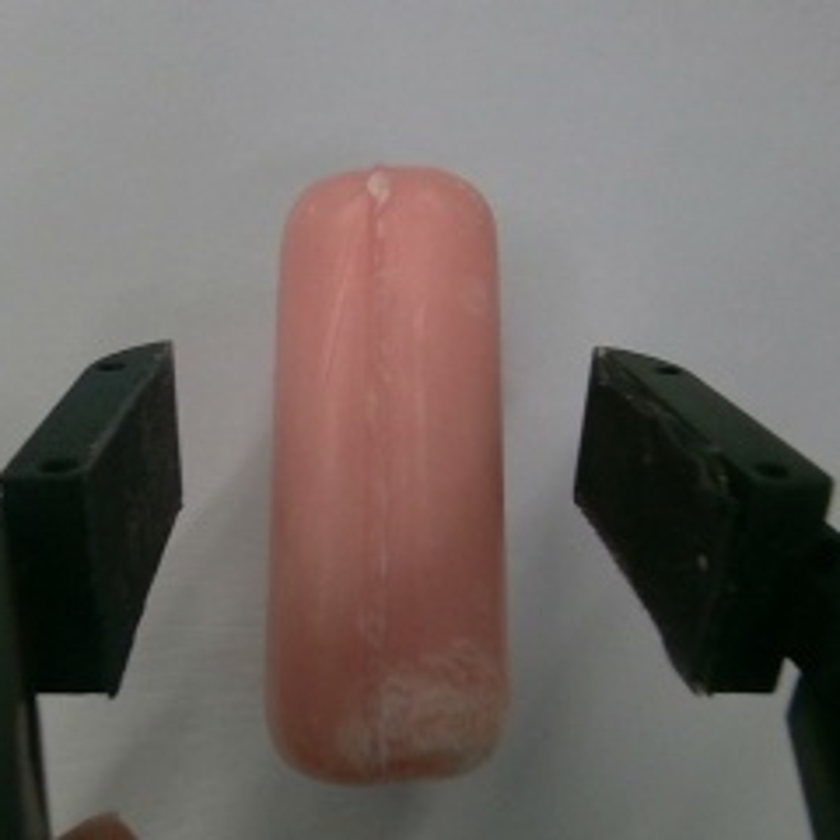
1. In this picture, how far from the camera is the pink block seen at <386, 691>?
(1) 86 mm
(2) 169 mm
1
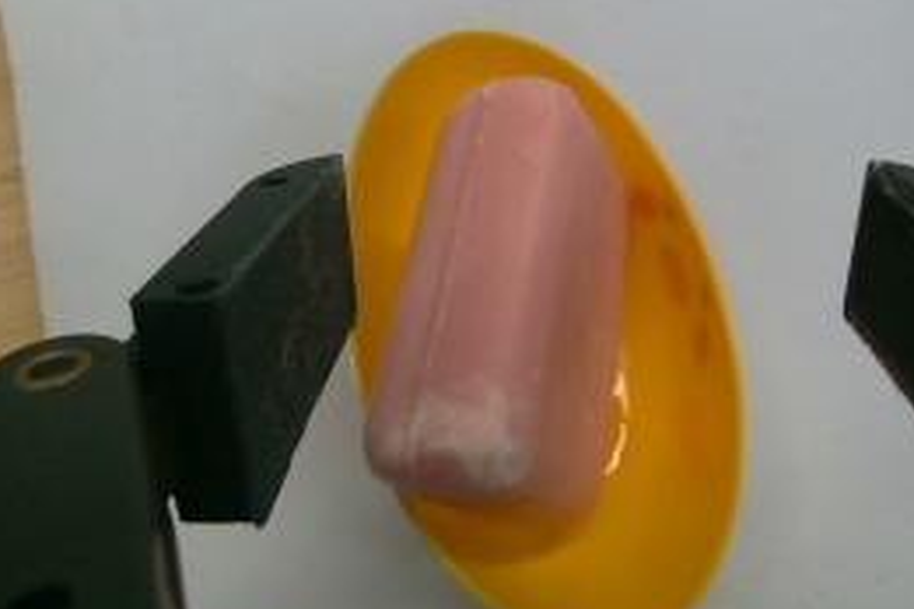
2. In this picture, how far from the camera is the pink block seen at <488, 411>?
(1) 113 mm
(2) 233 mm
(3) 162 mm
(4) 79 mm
1
